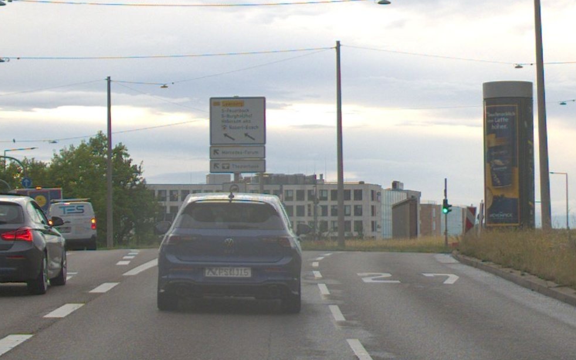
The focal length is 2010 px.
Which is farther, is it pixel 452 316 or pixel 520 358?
pixel 452 316

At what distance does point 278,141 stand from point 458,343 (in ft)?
187

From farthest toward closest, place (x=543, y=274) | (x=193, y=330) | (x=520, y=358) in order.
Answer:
1. (x=543, y=274)
2. (x=193, y=330)
3. (x=520, y=358)

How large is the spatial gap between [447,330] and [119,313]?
416cm

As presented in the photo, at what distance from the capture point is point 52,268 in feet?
91.3

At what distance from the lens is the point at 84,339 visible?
60.4ft

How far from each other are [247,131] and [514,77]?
792 inches

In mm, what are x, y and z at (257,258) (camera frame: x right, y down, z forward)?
(-342, 888, 22976)

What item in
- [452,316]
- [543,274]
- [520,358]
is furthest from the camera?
[543,274]

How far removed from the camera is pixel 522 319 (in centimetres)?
2229

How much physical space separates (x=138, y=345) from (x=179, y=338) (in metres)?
0.98

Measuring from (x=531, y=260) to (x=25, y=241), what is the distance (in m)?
11.5

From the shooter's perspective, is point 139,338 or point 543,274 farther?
point 543,274

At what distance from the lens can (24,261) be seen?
2738cm

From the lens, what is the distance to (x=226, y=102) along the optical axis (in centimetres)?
7537

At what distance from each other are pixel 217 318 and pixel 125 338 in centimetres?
329

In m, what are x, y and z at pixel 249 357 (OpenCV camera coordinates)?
(-0.32, 1.47, 16.75)

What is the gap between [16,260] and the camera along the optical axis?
27353 mm

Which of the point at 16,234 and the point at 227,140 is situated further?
the point at 227,140

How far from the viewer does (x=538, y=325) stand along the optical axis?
21.2m

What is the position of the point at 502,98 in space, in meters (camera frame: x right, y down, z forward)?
(6.16, -2.31, 57.50)

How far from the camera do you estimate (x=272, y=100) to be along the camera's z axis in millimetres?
75720

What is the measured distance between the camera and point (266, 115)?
75720 millimetres
